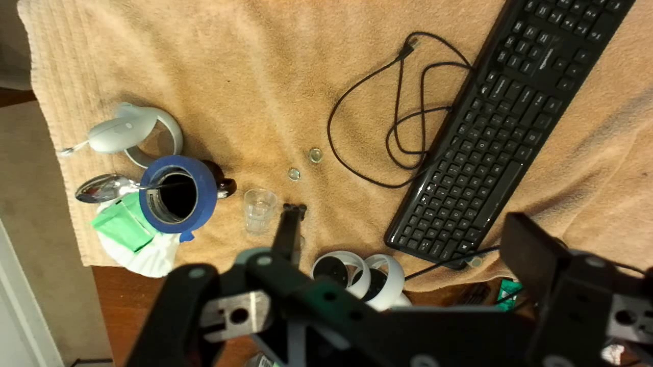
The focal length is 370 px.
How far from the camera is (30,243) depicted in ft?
5.571

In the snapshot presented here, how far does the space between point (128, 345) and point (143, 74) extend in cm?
54.0

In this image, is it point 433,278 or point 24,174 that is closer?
point 433,278

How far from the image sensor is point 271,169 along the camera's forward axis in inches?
22.97

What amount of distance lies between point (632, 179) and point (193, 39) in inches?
25.97

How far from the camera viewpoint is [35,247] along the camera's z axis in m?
1.702

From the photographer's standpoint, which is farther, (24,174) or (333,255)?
(24,174)

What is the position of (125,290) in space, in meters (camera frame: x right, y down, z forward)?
(-0.380, 0.197, 0.700)

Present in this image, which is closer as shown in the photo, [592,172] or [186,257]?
[592,172]

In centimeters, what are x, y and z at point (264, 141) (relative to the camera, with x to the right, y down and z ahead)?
(-9.8, -6.6, 57.0)

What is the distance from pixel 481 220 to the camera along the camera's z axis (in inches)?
22.25

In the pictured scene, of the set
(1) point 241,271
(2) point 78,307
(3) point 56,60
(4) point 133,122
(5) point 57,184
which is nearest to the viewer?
(1) point 241,271

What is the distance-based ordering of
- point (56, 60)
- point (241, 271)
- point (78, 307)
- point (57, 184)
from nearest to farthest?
point (241, 271) < point (56, 60) < point (57, 184) < point (78, 307)

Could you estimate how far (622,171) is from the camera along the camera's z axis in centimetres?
53.8

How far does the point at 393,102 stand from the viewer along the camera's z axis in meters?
0.531

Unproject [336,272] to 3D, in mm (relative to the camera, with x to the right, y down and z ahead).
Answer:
(12, 144, 613)

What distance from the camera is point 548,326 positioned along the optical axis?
80 mm

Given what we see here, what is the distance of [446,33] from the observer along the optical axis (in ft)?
1.625

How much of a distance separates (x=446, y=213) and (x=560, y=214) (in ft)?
0.542

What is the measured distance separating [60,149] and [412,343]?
70.6cm

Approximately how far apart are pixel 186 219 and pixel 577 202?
0.556 m

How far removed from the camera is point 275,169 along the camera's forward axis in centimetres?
58.3

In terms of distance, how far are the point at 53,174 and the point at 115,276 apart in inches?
45.49
